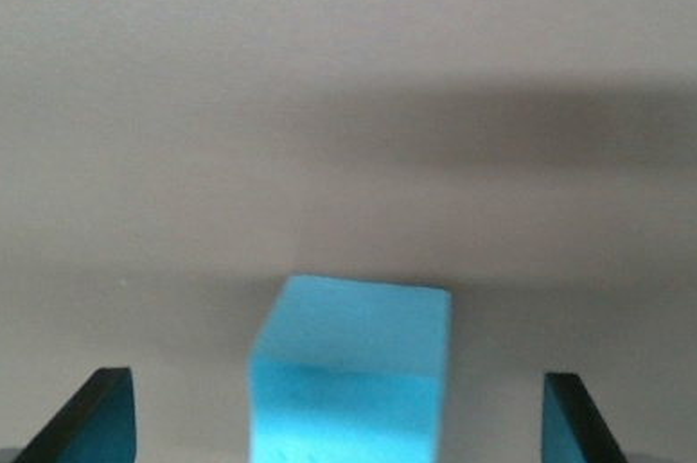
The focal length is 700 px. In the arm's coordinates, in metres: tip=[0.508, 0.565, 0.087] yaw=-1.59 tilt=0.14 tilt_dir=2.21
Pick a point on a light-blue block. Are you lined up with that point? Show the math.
Light-blue block: at (347, 358)
Going straight down, the gripper lands at: (386, 246)
Gap right in the image ≈ -0.008 m
Gap up in the image ≈ -0.019 m
Image right, in the arm's axes = (cos(yaw), sin(yaw)) = (cos(-1.59), sin(-1.59)) = (-0.019, -1.000)
Image up, in the arm's axes = (-sin(yaw), cos(yaw)) = (1.000, -0.019)
Move = gap right × image right + gap up × image up = -0.008 × (-0.019, -1.000) + (-0.019) × (1.000, -0.019) = (-0.019, 0.008) m
New position = tip + move = (0.508, 0.565) + (-0.019, 0.008) = (0.489, 0.573) m
Length of the move = √((-0.019)² + 0.008²) = 0.021 m
Lined up (within 0.02 m)? 0.021 ≥ 0.02, so no
